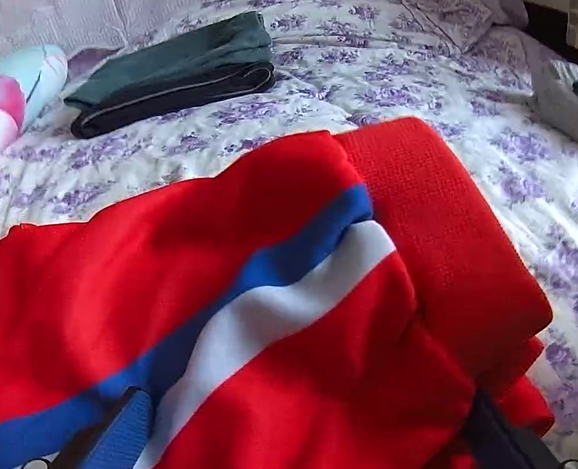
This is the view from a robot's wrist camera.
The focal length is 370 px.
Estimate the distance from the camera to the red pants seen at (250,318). roughly 4.1in
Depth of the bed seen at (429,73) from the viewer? roughly 18.6in
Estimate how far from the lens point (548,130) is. roughly 12.7in
